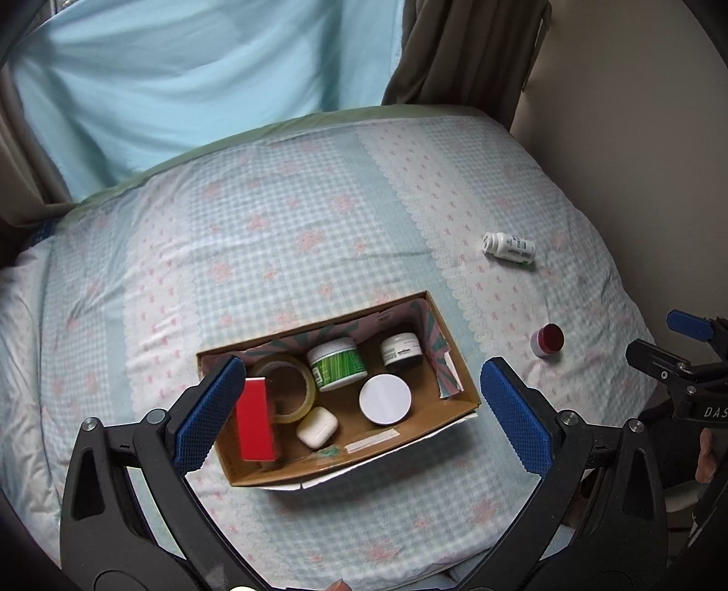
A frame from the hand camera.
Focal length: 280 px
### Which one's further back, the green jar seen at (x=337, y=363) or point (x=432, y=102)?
point (x=432, y=102)

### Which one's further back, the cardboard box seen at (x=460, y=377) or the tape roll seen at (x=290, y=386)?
the tape roll

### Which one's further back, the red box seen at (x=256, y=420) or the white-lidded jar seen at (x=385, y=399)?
the white-lidded jar

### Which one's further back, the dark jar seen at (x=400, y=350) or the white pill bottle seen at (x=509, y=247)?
the white pill bottle

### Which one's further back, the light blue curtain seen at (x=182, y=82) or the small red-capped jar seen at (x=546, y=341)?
the light blue curtain

